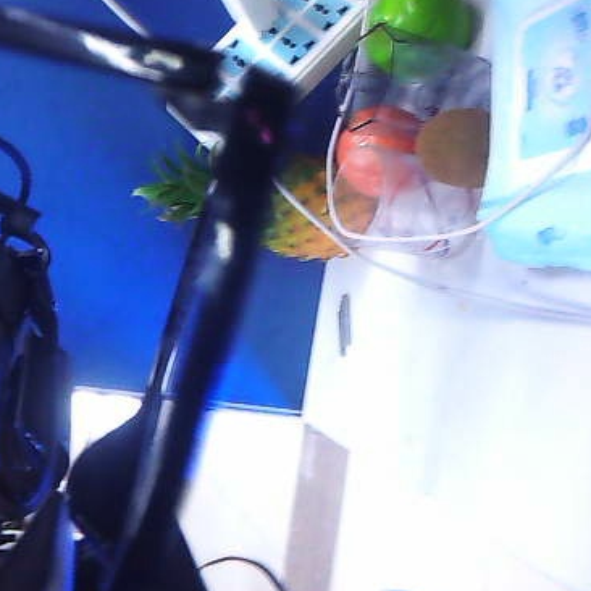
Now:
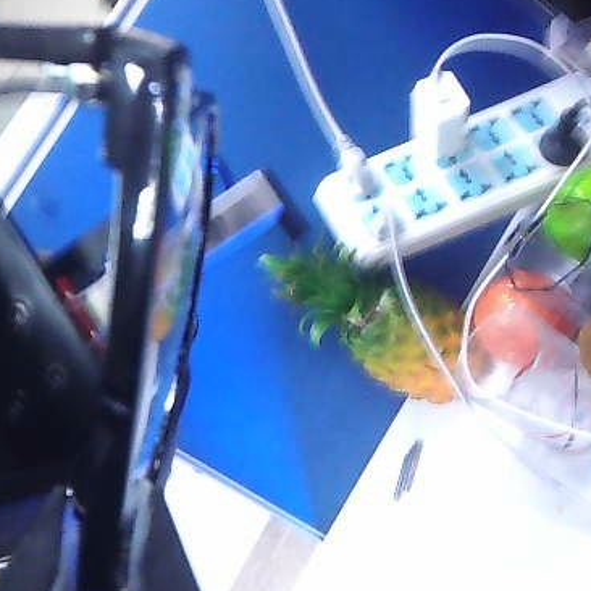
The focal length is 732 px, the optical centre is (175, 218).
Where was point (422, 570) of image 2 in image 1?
[379, 408]
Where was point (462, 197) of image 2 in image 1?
[292, 63]
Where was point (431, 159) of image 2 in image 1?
[254, 38]
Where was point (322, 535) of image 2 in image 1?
[295, 411]
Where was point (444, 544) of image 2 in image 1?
[388, 378]
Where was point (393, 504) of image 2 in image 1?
[343, 361]
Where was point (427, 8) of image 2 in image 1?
out of view
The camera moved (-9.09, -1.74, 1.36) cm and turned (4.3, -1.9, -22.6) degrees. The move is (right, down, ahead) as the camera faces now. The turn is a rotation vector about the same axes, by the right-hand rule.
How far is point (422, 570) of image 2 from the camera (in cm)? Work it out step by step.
In image 1: (379, 408)
Lens distortion: small
Without the rotation = (379, 408) rotated by (-4.3, 1.9, 22.6) degrees = (307, 540)
Disparity in x = 307 - 422 = -115 px
Pixels from centre = 307 - 175 = 132 px
Depth = (focal length * move right - pixels from centre * move ahead) / disparity = (732 * (-9.09) - 132 * 1.36) / (-115) = (-6653.88 - 179.52) / (-115) = -6833.4 / (-115) = 59.4 cm
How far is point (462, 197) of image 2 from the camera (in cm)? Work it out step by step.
In image 1: (292, 63)
Lens distortion: small
Without the rotation = (292, 63) rotated by (-4.3, 1.9, 22.6) degrees = (355, 178)
Disparity in x = 355 - 462 = -107 px
Pixels from centre = 355 - 175 = 180 px
Depth = (focal length * move right - pixels from centre * move ahead) / disparity = (732 * (-9.09) - 180 * 1.36) / (-107) = (-6653.88 - 244.8) / (-107) = -6898.68 / (-107) = 64.5 cm
